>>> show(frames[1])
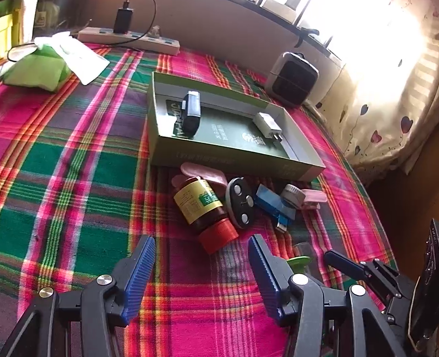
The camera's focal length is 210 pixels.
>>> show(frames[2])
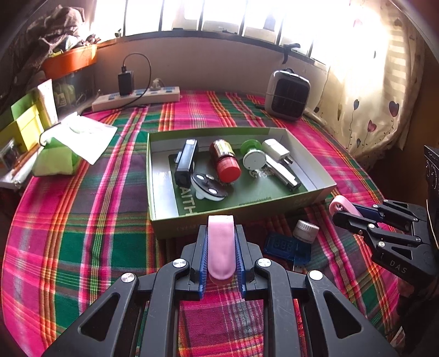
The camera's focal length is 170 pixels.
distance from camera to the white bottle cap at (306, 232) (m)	0.16
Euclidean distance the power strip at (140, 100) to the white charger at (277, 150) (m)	0.36
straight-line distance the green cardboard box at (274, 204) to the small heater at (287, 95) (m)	0.35
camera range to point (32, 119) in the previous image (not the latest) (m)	0.16
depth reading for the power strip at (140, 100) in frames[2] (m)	0.37
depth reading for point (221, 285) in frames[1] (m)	0.15
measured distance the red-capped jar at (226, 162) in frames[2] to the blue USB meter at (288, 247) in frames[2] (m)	0.12
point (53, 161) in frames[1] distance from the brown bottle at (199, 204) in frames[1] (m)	0.14
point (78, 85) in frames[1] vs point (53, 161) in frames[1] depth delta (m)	0.08
